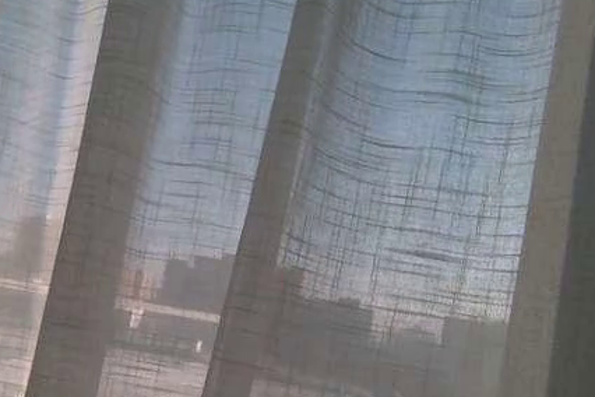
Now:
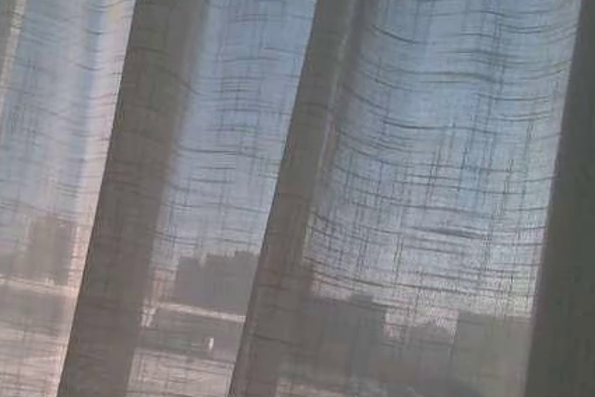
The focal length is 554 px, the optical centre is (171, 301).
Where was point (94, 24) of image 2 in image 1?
[68, 31]
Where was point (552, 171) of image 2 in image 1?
[528, 195]
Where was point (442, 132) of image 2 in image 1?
[419, 152]
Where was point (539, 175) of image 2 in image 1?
[515, 202]
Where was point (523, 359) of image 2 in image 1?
[496, 388]
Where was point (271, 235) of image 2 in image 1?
[242, 256]
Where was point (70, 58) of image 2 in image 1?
[43, 65]
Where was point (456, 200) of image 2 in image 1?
[432, 222]
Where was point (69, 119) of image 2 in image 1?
[40, 128]
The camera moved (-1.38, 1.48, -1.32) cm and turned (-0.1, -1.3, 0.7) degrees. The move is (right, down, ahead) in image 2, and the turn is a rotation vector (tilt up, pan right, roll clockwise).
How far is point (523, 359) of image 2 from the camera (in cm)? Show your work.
Match in image 1: (496, 388)
Lens distortion: small
Without the rotation = (496, 388) rotated by (0.1, 1.3, -0.7) degrees = (514, 384)
Shift in y = 384 - 359 = 25 px
Pixels from centre = 384 - 301 = 83 px
Depth = (focal length × move down - pixels from centre × move ahead) / shift = (554 × 1.48 - 83 × (-1.32)) / 25 = (819.92 - (-109.56)) / 25 = 929.48 / 25 = 37.2 cm
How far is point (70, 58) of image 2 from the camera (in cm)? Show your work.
Match in image 1: (43, 65)
Lens distortion: small
Without the rotation = (43, 65) rotated by (0.1, 1.3, -0.7) degrees = (53, 67)
Shift in x = 53 - 70 = -17 px
Pixels from centre = 53 - 171 = -118 px
Depth = (focal length × move right - pixels from centre × move ahead) / shift = (554 × (-1.38) - (-118) × (-1.32)) / (-17) = (-764.52 - 155.76) / (-17) = -920.28 / (-17) = 54.1 cm
